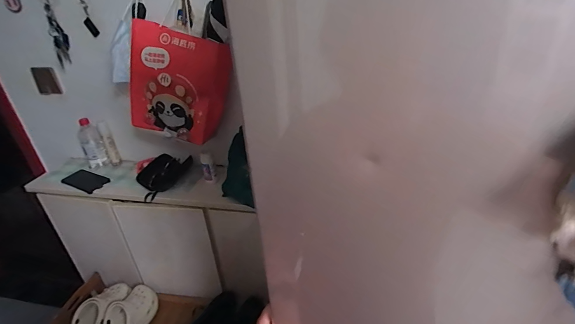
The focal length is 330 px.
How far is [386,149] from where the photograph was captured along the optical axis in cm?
63.7

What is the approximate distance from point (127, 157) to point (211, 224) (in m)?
0.35

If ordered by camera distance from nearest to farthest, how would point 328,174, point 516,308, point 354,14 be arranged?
point 354,14
point 328,174
point 516,308

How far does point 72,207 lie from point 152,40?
538 mm

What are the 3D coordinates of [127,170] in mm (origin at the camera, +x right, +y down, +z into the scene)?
(-484, 24, 996)

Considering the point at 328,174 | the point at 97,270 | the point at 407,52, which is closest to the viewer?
the point at 407,52

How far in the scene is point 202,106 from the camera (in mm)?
817

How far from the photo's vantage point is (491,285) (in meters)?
0.75

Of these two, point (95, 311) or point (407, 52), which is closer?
point (407, 52)

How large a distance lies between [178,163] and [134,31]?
37.5 cm

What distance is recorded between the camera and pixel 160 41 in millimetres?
746

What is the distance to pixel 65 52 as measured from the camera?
0.86 metres

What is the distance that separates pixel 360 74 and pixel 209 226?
0.60 meters

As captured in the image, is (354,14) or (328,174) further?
(328,174)

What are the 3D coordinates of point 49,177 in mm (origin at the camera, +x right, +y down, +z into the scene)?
(-689, 43, 950)

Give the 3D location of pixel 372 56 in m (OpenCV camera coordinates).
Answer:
(0.137, -0.169, 0.528)

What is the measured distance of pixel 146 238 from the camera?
1060mm

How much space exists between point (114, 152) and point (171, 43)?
0.42 metres

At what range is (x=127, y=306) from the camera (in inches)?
38.06

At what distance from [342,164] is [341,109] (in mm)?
116

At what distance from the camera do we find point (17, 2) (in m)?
0.72

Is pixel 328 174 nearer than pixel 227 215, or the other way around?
pixel 328 174

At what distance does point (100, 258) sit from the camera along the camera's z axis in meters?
1.05
